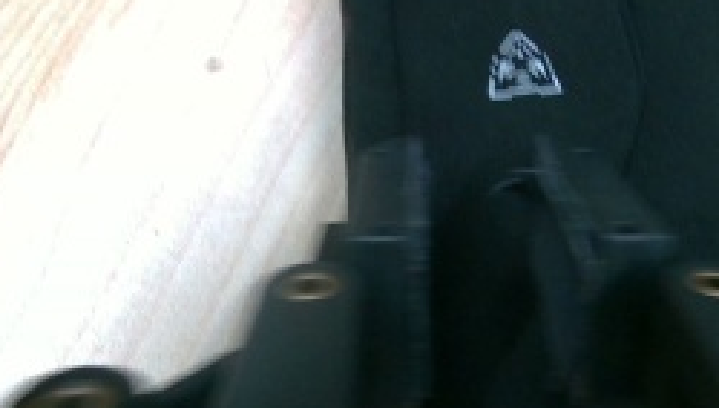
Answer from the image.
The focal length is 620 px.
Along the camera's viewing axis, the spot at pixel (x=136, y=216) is 13.6 cm out.
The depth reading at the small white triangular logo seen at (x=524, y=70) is 12.5 cm.
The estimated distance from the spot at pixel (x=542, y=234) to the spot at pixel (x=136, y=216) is 8.6 cm.
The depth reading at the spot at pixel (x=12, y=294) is 12.9 cm.
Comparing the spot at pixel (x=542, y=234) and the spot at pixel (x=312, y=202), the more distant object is the spot at pixel (x=312, y=202).
